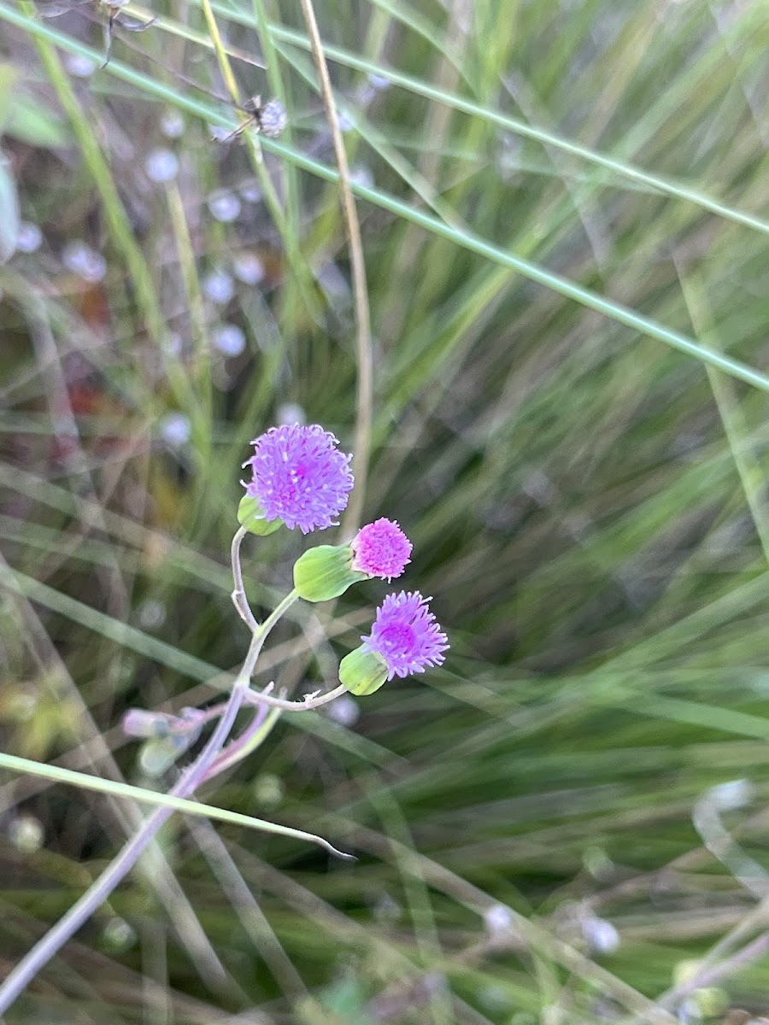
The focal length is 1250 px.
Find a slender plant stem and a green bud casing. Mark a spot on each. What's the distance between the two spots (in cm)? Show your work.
Slender plant stem: pixel (296, 704), depth ≈ 14.2 cm
Green bud casing: pixel (325, 572), depth ≈ 15.6 cm
Gap in the image plane ≈ 1.5 cm
Depth gap = 15.6 - 14.2 = 1.4 cm
Total distance = √(gap in the image plane² + depth gap²) = √(1.5² + 1.4²) = 2.1 cm
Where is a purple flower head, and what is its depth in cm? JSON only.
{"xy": [299, 477], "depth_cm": 15.3}
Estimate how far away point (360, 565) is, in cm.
15.7
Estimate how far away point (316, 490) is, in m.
0.154
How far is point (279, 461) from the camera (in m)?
0.153
